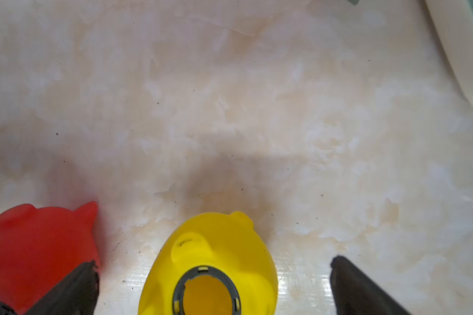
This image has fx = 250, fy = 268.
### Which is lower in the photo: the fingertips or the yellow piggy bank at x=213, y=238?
The fingertips

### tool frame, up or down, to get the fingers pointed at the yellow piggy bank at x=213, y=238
Down

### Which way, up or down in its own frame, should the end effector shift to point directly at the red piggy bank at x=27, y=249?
Down

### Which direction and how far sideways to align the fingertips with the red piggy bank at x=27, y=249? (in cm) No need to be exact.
Left by 15 cm

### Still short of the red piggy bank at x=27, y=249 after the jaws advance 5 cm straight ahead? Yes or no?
Yes

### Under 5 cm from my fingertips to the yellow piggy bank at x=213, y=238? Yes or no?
No

